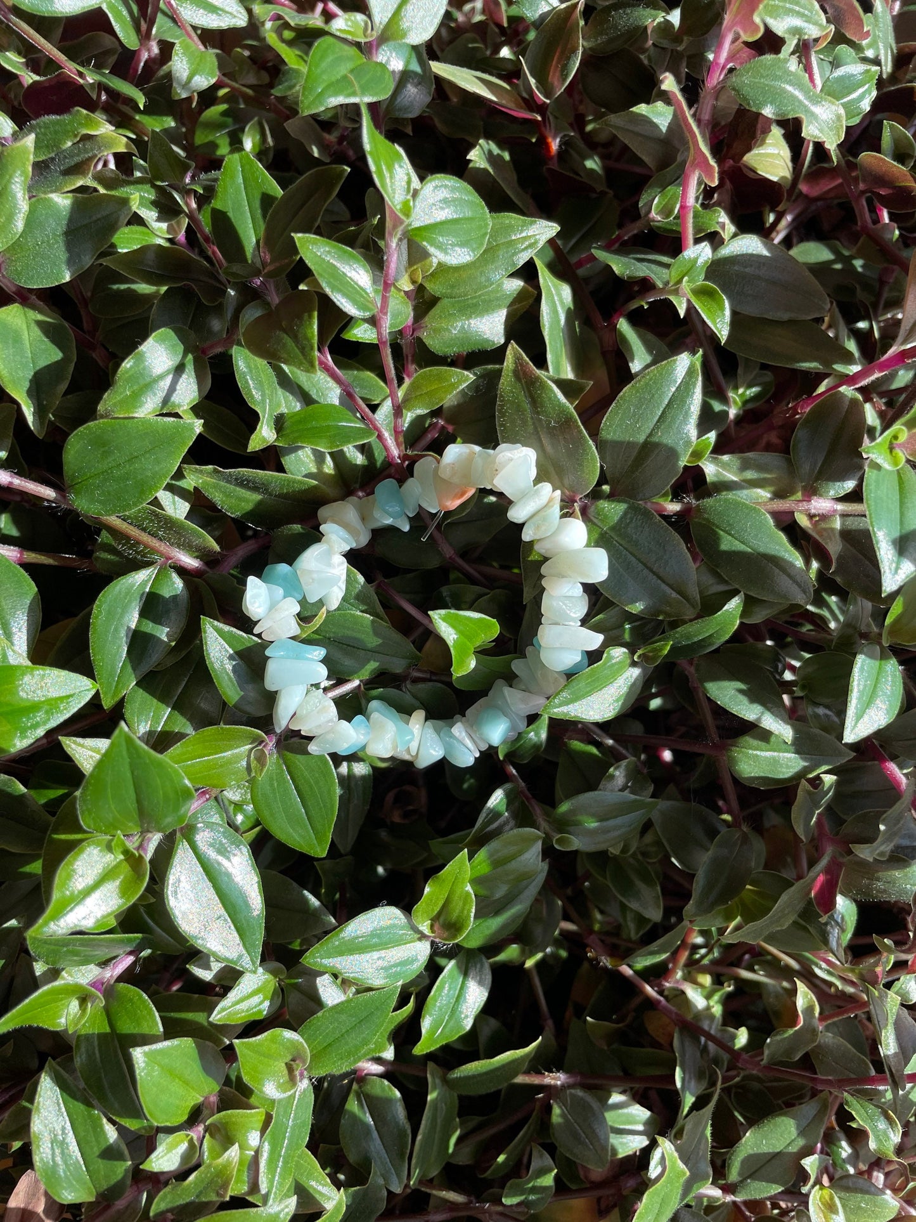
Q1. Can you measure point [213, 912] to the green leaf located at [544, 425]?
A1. 11.1 cm.

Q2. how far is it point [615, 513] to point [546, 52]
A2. 10.5 cm.

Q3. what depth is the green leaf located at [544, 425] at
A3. 22.2 cm.

